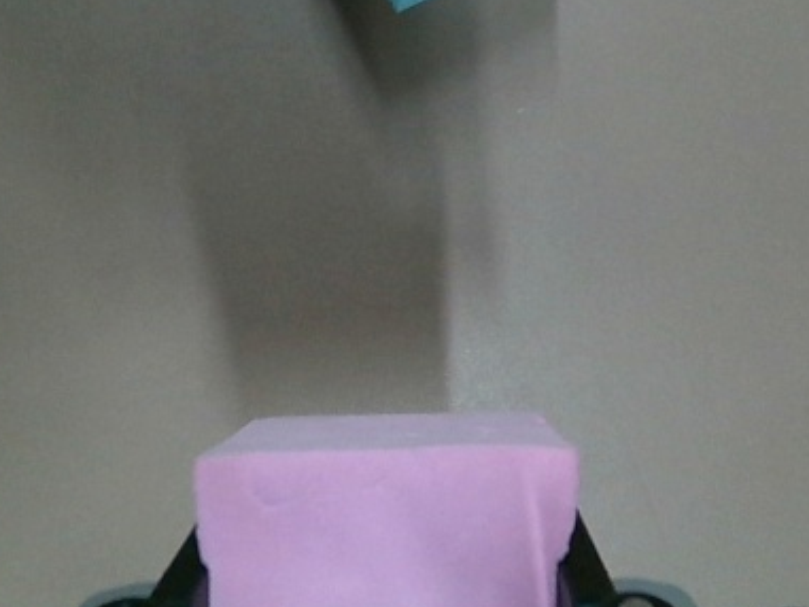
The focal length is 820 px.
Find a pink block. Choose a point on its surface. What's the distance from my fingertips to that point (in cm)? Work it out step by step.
Where the fingertips would meet: at (394, 531), depth ≈ 16.4 cm
Pink block: at (385, 552), depth ≈ 12.3 cm
Forward = object depth - fingertip depth = 12.3 - 16.4 = -4.1 cm
Right of the fingertips ≈ 0.1 cm
Down from the fingertips ≈ -1.2 cm
Straight-line distance = sqrt(forward^2 + right^2 + down^2) = sqrt((-4.1)^2 + 0.1^2 + (-1.2)^2) = 4.3 cm
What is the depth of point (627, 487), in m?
0.28
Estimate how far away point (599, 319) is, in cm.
27.3
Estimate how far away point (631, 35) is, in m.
0.27
